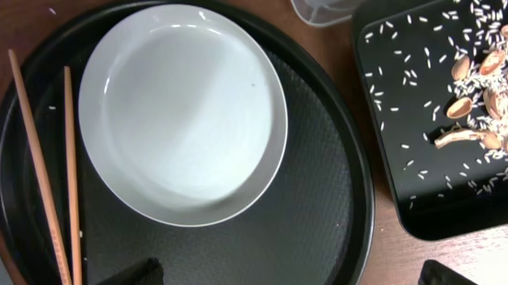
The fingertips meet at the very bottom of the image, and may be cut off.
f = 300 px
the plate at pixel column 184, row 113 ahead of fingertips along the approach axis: 194mm
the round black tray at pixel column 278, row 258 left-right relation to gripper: Left
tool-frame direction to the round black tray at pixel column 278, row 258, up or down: Down
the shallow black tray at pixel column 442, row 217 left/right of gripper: Right
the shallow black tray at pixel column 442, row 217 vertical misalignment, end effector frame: Down: 76mm
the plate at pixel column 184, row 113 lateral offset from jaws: Left: 97mm
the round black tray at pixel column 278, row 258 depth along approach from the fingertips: 152mm
